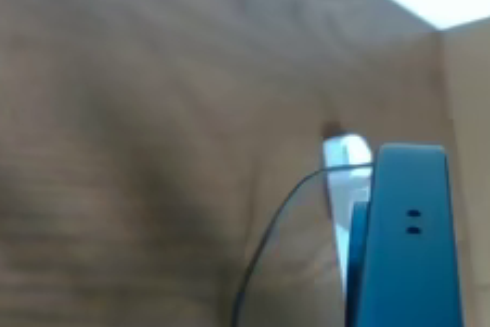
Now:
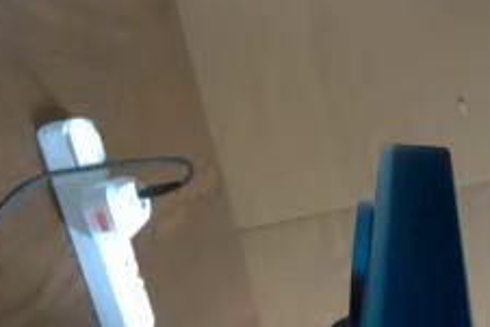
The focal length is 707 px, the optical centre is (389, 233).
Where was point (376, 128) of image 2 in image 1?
out of view
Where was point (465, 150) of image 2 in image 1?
out of view
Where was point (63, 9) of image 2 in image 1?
[357, 59]
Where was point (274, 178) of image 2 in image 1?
out of view
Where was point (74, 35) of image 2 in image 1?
[362, 81]
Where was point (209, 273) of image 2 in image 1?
hidden
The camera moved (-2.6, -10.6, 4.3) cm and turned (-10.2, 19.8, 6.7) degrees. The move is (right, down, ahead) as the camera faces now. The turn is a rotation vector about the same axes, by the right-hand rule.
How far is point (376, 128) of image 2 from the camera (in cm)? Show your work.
In image 1: out of view, so can't triangulate
Estimated depth ≈ 99.3 cm
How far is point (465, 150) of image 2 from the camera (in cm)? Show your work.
In image 1: out of view, so can't triangulate
Estimated depth ≈ 98.6 cm
